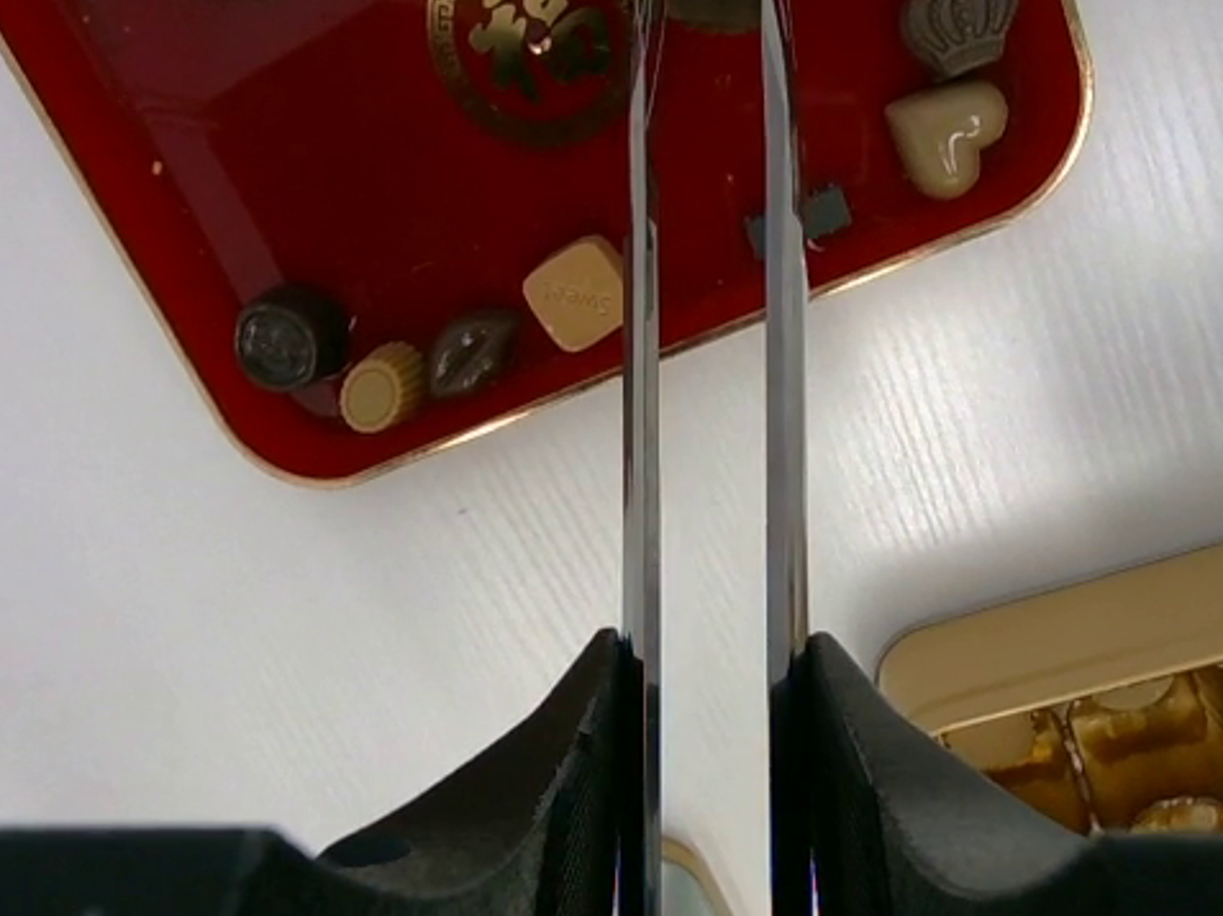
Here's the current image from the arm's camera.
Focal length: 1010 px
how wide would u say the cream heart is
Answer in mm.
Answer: 27mm
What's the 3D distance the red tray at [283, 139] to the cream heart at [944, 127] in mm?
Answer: 172mm
